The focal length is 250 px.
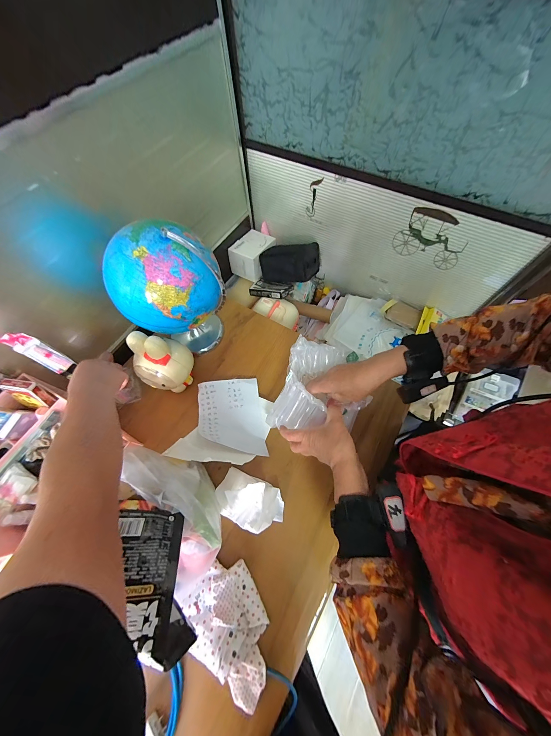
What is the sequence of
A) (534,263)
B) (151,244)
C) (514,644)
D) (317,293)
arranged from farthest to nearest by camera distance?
(317,293) > (534,263) > (151,244) > (514,644)

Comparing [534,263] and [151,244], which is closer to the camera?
[151,244]

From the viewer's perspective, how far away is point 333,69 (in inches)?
20.02

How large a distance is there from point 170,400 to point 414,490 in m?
0.573

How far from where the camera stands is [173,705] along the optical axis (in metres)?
0.414

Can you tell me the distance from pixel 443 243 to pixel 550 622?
0.775m

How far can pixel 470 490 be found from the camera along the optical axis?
230mm

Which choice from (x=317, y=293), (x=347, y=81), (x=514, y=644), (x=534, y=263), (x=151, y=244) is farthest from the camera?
(x=317, y=293)

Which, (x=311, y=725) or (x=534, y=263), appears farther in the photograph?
(x=534, y=263)

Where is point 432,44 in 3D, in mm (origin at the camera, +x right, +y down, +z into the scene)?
(270, -556, 428)

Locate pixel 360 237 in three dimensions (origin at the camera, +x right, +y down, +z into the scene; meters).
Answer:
(0.267, -0.412, 0.786)

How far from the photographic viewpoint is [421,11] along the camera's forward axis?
399 millimetres

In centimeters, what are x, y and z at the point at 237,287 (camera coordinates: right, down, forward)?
(-14.3, -30.4, 94.8)

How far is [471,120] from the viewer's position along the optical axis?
479 mm

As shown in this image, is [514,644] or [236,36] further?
[236,36]

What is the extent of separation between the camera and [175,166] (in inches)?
25.23

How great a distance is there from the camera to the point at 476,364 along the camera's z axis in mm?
371

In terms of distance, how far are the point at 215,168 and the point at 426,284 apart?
72.4 cm

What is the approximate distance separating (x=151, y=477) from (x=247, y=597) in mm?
289

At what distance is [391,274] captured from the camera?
81.7cm

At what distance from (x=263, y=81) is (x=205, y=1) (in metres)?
0.153

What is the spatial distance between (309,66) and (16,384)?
0.860 meters

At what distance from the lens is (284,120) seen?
628mm
